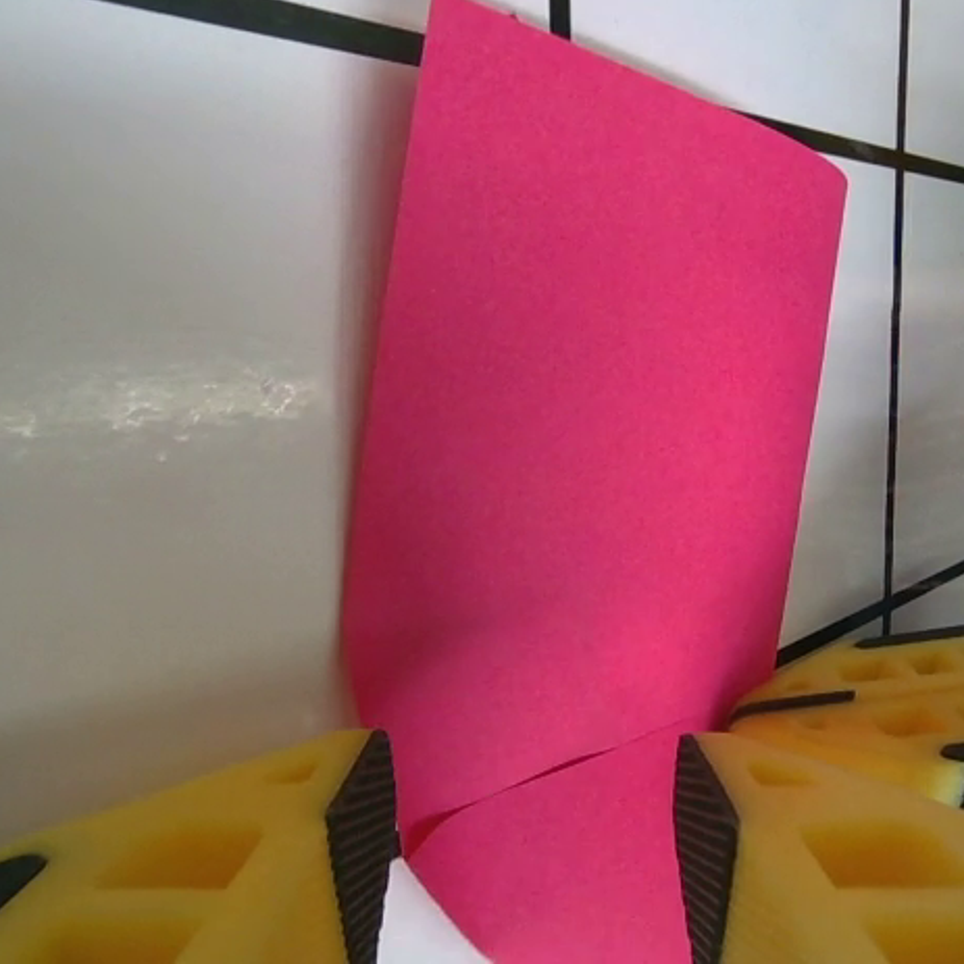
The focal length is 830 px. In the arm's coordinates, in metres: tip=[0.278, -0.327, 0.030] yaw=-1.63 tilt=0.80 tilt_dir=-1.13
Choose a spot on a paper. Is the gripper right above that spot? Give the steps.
Paper: pixel (590, 423)
Where the gripper would land: (432, 716)
Gap right in the picture ≈ 0.027 m
Gap up in the picture ≈ 0.038 m
Picture right, in the arm's axes = (cos(yaw), sin(yaw)) = (cos(-1.63), sin(-1.63)) = (-0.059, -0.998)
Picture up, in the arm's axes = (-sin(yaw), cos(yaw)) = (0.998, -0.059)
Move = gap right × picture right + gap up × picture up = 0.027 × (-0.059, -0.998) + 0.038 × (0.998, -0.059) = (0.036, -0.029) m
New position = tip + move = (0.278, -0.327) + (0.036, -0.029) = (0.314, -0.356) m
Length of the move = √(0.036² + (-0.029)²) = 0.046 m
Lined up (within 0.02 m)? 0.046 ≥ 0.02, so no
